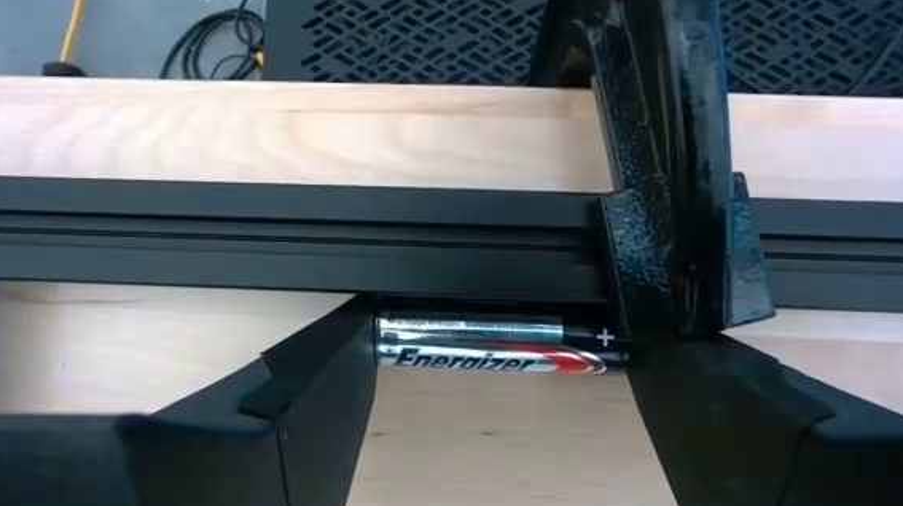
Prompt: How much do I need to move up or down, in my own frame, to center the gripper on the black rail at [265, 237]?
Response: up by 2.7 cm

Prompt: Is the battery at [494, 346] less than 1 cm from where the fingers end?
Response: no

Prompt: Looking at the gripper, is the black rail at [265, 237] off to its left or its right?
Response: left

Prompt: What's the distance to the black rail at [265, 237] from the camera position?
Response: 8.2 cm

